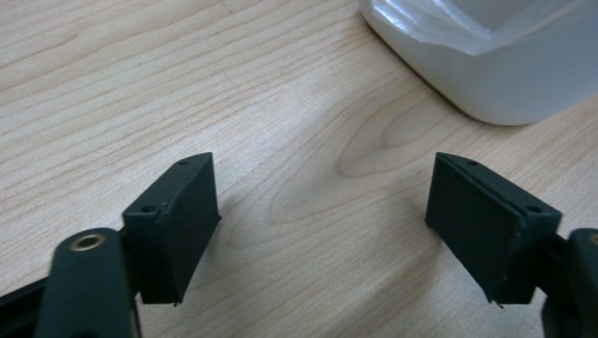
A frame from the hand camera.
Estimate the camera's range to pixel (x=499, y=169).
I'd estimate 113 millimetres.

Find the distance between pixel (x=54, y=202) and the camera.
That's 107 millimetres.

Pixel (x=230, y=19) and pixel (x=406, y=192): which one is nearer to the camera?
Pixel (x=406, y=192) is nearer.

Tell me the distance from the camera to pixel (x=521, y=204).
Roughly 63 millimetres.

Is the separation between pixel (x=399, y=248) and the camera under 200 millimetres? (yes/no)
yes

